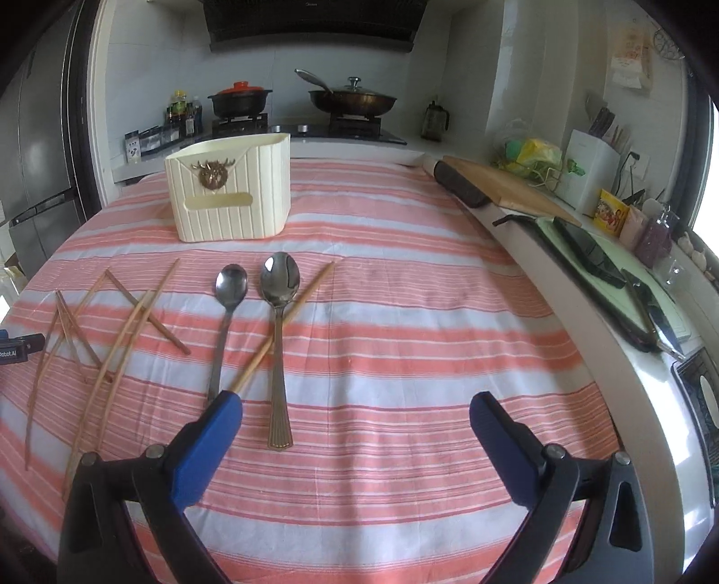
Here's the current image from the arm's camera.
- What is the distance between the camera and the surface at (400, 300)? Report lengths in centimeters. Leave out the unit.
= 27.9
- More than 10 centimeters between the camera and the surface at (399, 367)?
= yes
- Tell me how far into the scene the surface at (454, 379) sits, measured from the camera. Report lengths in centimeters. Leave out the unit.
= 21.4
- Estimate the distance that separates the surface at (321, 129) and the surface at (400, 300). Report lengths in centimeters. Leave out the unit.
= 91.3
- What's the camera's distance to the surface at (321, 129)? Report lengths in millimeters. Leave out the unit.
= 872
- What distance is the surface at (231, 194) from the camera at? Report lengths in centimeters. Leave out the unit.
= 29.7
